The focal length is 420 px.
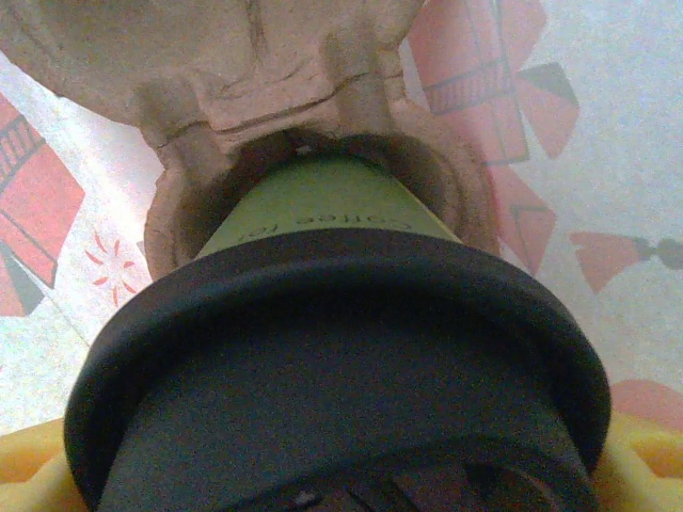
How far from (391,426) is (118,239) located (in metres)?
0.14

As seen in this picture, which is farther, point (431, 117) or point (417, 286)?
point (431, 117)

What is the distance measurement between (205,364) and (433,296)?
0.04 m

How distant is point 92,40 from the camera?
129 millimetres

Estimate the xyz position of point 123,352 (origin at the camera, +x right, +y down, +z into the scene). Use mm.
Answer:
(-33, 14, 63)

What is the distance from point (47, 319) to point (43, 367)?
0.088 ft

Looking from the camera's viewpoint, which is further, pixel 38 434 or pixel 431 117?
pixel 431 117

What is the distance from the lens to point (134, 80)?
131 millimetres

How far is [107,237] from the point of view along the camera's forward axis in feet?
0.52

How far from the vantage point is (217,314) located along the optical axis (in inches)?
2.49

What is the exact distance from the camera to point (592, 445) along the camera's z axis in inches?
2.67

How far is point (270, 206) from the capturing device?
99 millimetres

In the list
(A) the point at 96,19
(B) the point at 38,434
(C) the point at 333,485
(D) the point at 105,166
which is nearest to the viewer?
(C) the point at 333,485

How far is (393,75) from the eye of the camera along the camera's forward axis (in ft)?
0.43

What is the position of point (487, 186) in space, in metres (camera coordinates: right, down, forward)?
(0.054, -0.028, 0.156)

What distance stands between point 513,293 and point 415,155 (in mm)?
89

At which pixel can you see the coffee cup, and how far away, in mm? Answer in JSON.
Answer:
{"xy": [320, 213], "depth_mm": 86}

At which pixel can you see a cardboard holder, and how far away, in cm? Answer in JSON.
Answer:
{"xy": [267, 75], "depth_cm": 12.8}

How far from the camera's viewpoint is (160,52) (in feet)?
0.43
